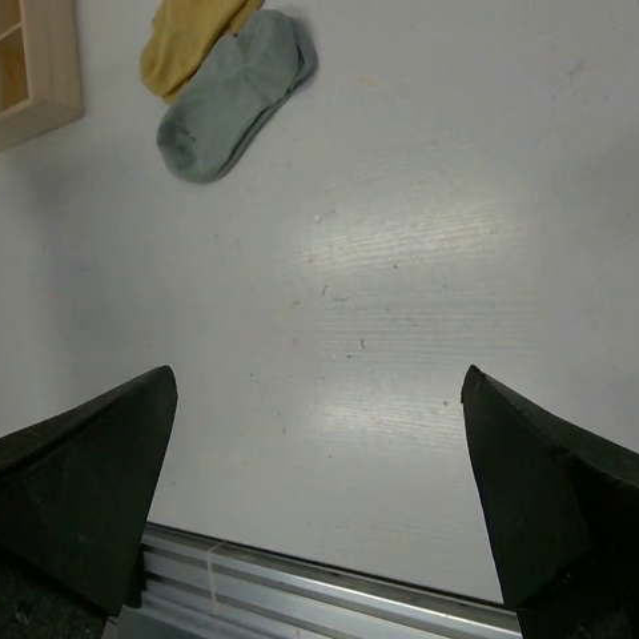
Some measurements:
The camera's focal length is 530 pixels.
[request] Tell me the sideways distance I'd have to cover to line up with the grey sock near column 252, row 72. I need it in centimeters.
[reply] Left by 6.3 cm.
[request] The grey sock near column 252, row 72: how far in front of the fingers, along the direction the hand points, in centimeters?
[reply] 32.9 cm.
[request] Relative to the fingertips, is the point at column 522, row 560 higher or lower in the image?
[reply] Lower.
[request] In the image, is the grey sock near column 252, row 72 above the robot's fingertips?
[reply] Yes.
